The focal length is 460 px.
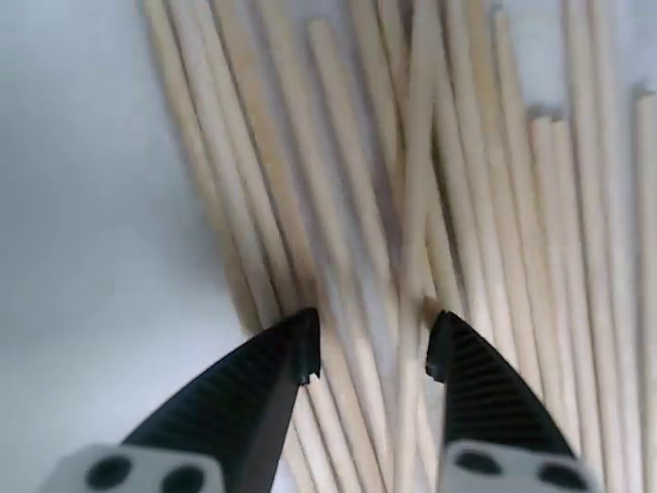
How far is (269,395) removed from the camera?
0.314ft

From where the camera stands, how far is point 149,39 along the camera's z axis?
0.112m

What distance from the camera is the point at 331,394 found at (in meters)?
0.142

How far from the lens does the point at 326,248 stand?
128 millimetres

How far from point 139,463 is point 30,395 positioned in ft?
0.261

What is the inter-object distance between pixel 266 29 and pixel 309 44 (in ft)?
0.036

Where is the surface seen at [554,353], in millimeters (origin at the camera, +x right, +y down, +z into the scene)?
(66, 33, 143)

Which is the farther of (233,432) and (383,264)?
(383,264)

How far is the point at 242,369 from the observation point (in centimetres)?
10.3

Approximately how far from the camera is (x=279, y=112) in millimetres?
118

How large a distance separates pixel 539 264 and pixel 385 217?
48 millimetres

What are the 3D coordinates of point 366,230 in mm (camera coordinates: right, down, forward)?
(8, -4, 126)

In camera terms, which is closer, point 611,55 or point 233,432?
point 233,432

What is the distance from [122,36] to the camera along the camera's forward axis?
0.111m

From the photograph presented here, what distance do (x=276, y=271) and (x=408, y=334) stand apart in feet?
0.139

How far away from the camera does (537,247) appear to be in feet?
0.436

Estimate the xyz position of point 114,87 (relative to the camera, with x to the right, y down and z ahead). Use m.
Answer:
(-0.055, -0.039, 0.113)

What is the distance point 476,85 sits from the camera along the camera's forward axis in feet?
0.389

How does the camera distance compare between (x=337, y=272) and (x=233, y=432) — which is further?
(x=337, y=272)

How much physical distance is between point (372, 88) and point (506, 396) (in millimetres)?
78

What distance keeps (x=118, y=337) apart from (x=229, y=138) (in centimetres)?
6.3
